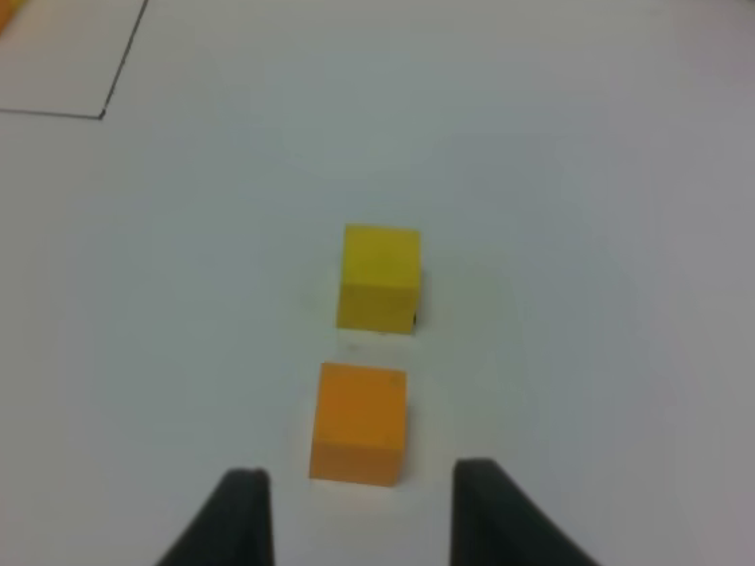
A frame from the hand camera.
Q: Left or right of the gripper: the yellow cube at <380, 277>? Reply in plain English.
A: right
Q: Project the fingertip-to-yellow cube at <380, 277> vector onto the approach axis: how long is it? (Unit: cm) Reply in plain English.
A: Around 27cm to go.
